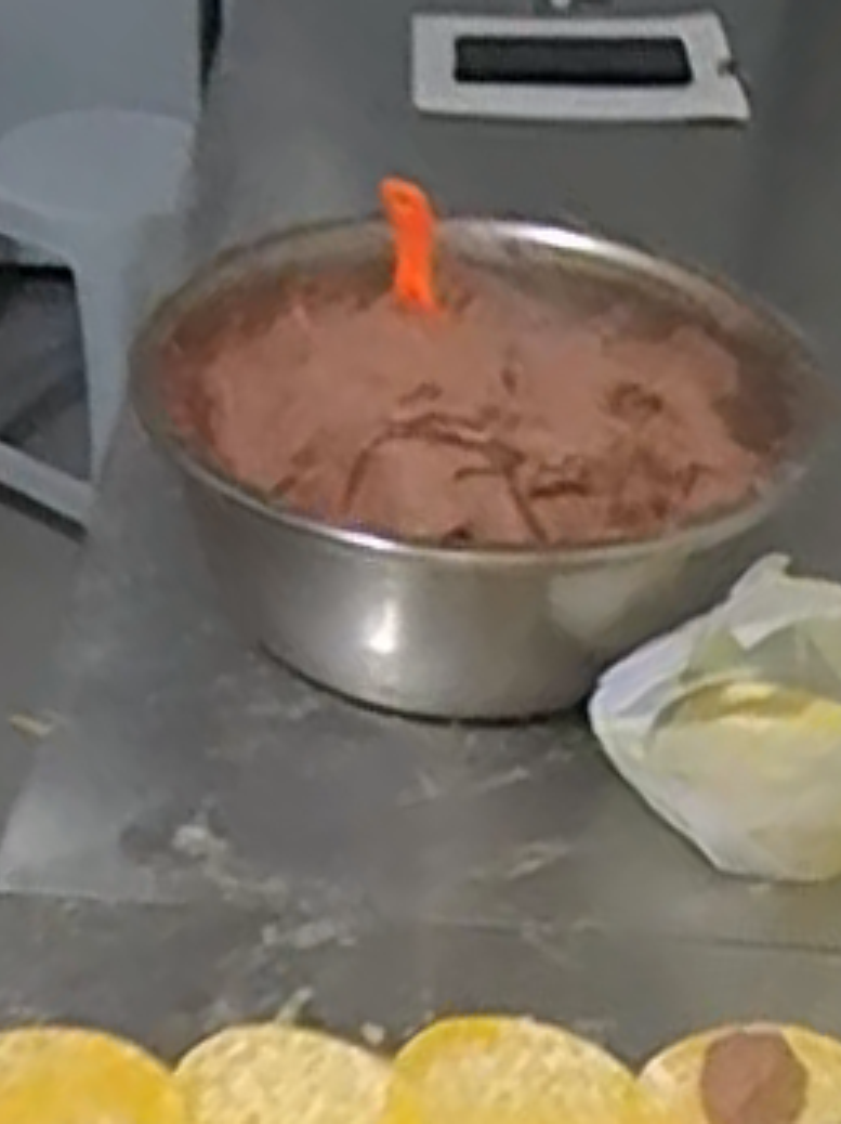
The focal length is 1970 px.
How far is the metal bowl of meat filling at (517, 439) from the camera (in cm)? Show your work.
Endpoints: (135, 413), (822, 413)
Physical size: about 30.9 cm
Apparent size = 822 - 135 = 687 px
Distance = focal length * physical size / apparent size = 1970 * 30.9 / 687 = 88.6 cm
